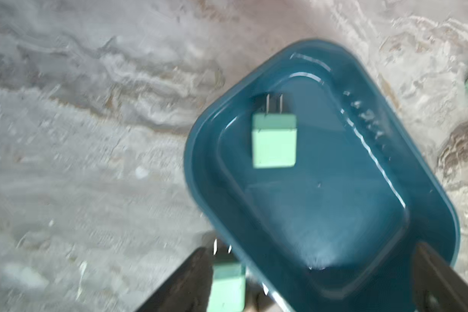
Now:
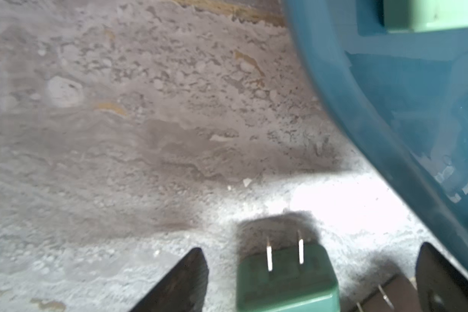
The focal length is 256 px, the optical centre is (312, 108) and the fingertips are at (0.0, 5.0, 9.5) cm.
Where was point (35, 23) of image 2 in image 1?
[136, 147]
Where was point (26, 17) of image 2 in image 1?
[134, 145]
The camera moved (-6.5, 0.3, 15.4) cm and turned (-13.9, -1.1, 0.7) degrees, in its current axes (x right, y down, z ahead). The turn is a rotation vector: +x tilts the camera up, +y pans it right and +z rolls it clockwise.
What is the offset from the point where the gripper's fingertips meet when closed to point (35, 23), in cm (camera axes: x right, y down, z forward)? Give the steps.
In image 1: (136, 147)
Lens distortion: small
With the camera's turn undone = (136, 147) rotated by (13.9, 1.1, -0.7) degrees = (145, 87)
Parallax in x = 145 - 35 = 110 px
Pixels from centre = 145 - 312 = -167 px
Depth = (focal length * move right - pixels from centre * move ahead) / parallax = (256 * (-6.5) - (-167) * 15.4) / 110 = (-1664 - (-2571.8)) / 110 = 907.8 / 110 = 8.3 cm
Right of the camera ≈ -9.0 cm
Down from the camera ≈ -2.6 cm
Offset = (right, down, depth) - fingertips = (-9.0, -2.6, 8.3) - (0.0, 5.0, 9.5) = (-9.0, -7.6, -1.2) cm
Between the fingers? no
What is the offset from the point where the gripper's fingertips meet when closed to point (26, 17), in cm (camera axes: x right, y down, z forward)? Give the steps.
In image 1: (134, 145)
Lens distortion: small
With the camera's turn undone = (134, 145) rotated by (13.9, 1.1, -0.7) degrees = (142, 85)
Parallax in x = 142 - 26 = 116 px
Pixels from centre = 142 - 312 = -170 px
Depth = (focal length * move right - pixels from centre * move ahead) / parallax = (256 * (-6.5) - (-170) * 15.4) / 116 = (-1664 - (-2618)) / 116 = 954 / 116 = 8.2 cm
Right of the camera ≈ -9.2 cm
Down from the camera ≈ -2.8 cm
Offset = (right, down, depth) - fingertips = (-9.2, -2.8, 8.2) - (0.0, 5.0, 9.5) = (-9.2, -7.8, -1.3) cm
Between the fingers? no
